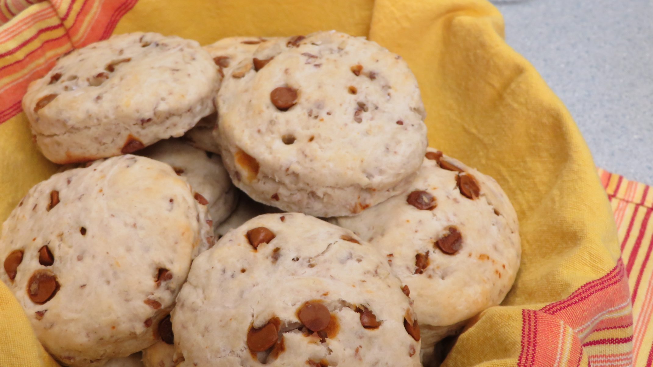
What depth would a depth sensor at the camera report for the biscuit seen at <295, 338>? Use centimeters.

25.3 centimetres

